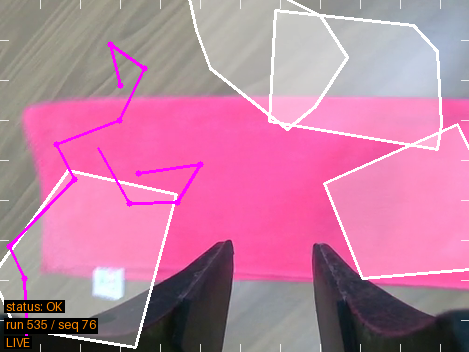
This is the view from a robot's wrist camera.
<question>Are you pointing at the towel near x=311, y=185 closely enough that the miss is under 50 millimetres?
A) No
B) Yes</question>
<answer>A</answer>
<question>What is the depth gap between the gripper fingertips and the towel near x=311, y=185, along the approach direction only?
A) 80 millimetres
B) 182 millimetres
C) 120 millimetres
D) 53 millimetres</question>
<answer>C</answer>
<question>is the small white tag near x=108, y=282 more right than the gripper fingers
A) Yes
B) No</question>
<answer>B</answer>
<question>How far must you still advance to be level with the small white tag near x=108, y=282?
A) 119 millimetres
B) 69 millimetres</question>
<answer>B</answer>
